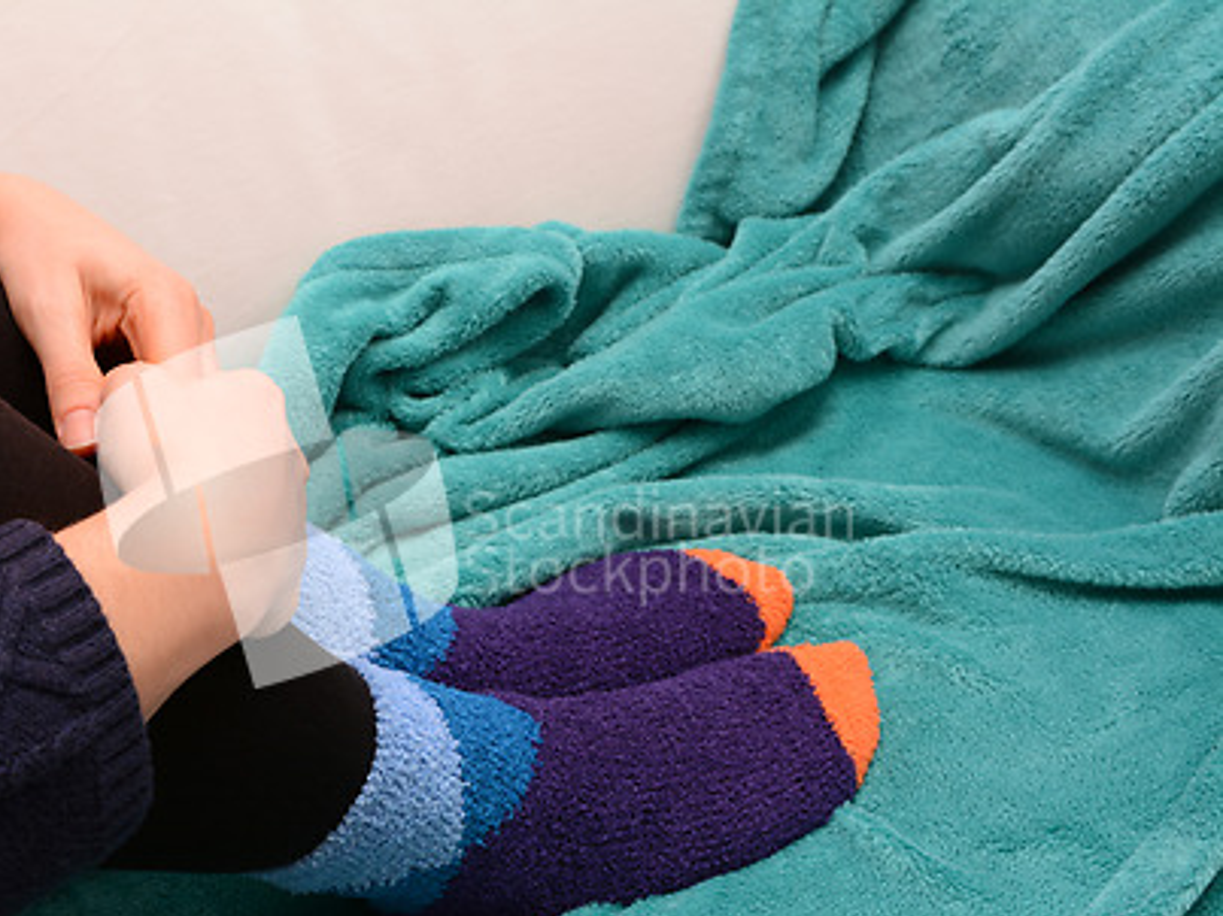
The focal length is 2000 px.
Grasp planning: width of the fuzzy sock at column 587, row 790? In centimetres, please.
approximately 8.1 cm

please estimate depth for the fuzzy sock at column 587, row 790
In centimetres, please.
approximately 78.3 cm

